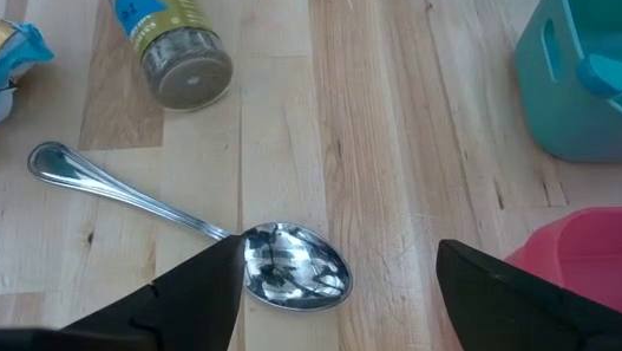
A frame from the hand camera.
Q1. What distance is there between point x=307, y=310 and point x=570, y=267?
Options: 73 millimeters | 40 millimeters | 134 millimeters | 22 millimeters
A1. 134 millimeters

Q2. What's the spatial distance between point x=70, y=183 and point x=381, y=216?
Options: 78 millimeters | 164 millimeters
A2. 164 millimeters

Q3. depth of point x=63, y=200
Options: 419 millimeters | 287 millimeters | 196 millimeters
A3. 196 millimeters

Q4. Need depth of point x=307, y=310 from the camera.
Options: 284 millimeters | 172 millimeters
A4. 172 millimeters

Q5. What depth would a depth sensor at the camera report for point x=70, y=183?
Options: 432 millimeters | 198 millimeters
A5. 198 millimeters

